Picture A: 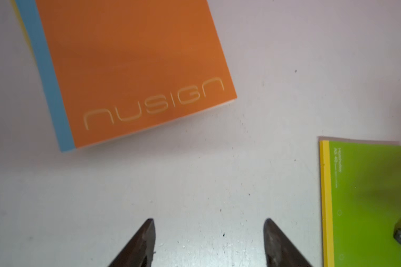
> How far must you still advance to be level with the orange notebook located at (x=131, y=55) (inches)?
approx. 4.2 inches
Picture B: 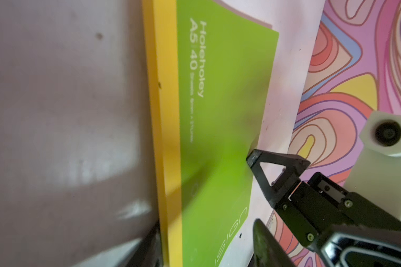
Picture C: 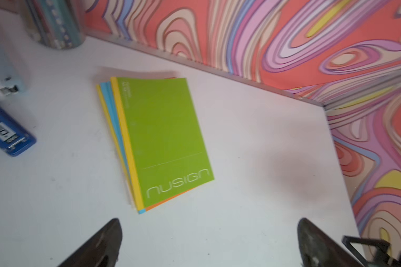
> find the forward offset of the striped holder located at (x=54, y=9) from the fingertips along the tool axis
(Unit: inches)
approx. 9.4 inches
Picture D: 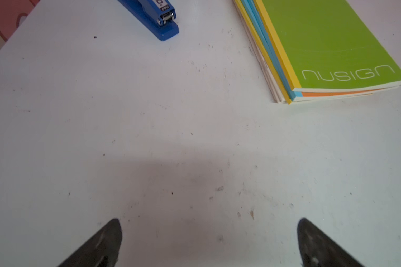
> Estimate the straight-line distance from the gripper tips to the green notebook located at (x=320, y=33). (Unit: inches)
approx. 10.4 inches
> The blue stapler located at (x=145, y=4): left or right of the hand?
left
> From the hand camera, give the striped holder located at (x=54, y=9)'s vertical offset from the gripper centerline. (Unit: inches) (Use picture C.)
up by 4.6 inches
